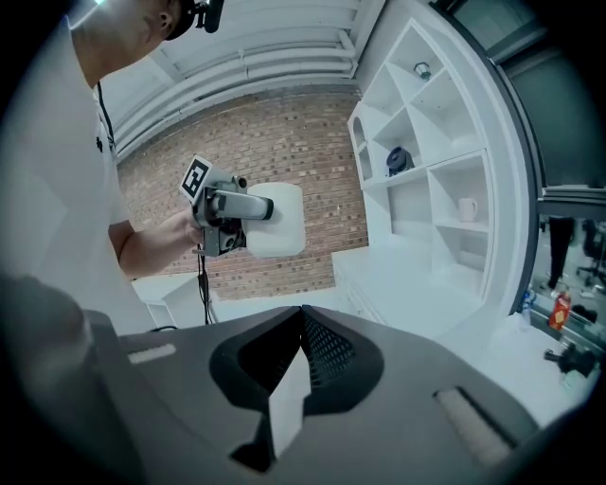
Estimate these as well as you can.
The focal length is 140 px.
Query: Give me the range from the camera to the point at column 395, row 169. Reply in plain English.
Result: The distance between the lens and the point at column 395, row 169 is 756 mm.
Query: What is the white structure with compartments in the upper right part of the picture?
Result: A shelving unit.
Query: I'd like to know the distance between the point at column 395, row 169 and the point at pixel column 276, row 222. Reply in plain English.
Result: The point at column 395, row 169 and the point at pixel column 276, row 222 are 941 mm apart.
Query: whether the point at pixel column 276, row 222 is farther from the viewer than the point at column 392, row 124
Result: No
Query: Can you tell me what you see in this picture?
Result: A person in a white shirt holds a gripper device with a white object in a room with a brick surface, white shelves and white counters, seen past dark gripper jaws at the bottom.
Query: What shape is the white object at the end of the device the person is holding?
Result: It looks like a square with rounded corners.
